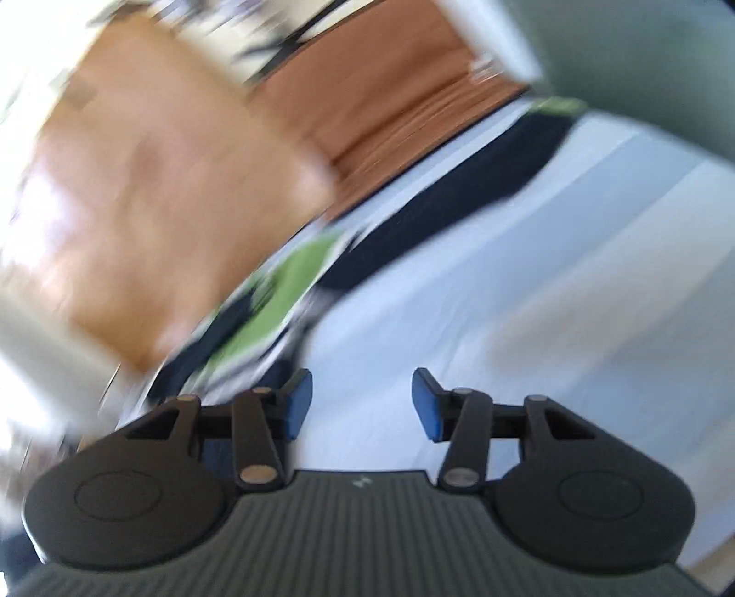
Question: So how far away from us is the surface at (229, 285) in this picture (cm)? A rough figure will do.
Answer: 64 cm

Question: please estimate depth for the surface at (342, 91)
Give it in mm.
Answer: 431 mm

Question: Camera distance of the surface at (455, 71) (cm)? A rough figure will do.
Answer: 42 cm

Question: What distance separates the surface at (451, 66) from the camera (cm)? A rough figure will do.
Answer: 41 cm

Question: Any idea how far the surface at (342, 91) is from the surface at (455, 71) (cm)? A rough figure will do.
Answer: 17 cm

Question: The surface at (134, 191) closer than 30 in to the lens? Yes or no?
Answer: yes

